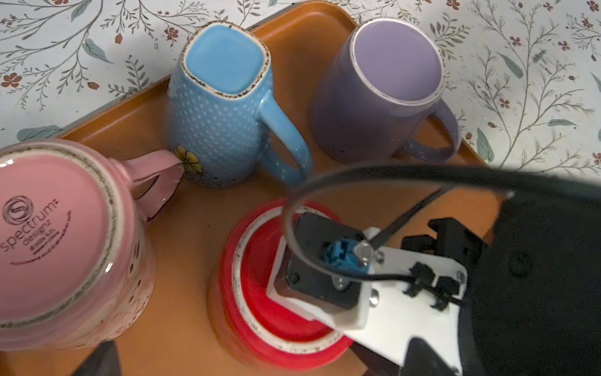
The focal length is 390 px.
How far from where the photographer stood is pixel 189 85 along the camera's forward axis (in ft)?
0.71

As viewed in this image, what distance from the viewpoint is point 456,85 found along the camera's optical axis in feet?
1.33

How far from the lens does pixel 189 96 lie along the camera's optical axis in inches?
8.73

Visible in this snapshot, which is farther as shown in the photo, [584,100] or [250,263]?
[584,100]

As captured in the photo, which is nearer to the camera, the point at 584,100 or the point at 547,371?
the point at 547,371

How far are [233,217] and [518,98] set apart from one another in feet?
1.05

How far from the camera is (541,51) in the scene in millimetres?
453

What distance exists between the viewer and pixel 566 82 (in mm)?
445

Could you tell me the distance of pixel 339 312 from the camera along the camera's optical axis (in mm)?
170

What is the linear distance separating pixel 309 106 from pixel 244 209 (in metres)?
0.10

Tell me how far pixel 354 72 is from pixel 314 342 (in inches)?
6.33

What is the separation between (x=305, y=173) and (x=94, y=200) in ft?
0.48

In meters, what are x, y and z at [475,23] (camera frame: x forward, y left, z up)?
(0.442, -0.194, 0.175)

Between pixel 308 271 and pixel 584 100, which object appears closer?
pixel 308 271

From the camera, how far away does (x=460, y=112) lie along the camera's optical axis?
1.299 ft

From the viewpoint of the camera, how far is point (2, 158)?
0.532ft

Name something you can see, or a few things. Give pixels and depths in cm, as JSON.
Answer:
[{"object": "glossy red ceramic mug", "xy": [249, 273], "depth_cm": 22.0}]

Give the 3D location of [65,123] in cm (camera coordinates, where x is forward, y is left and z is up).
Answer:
(29.2, 19.0, 4.9)
